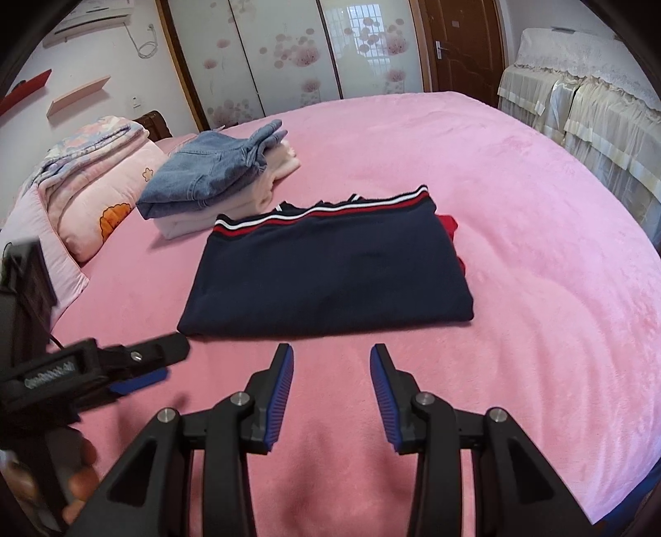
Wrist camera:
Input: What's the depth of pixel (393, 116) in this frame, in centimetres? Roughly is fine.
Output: 72 centimetres
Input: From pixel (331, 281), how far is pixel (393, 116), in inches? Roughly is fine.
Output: 30 inches
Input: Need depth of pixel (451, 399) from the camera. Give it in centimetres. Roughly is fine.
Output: 16 centimetres
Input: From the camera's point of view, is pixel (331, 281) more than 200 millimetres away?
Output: Yep
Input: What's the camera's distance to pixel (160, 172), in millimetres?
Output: 396 millimetres
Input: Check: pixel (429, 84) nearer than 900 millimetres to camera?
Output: Nope
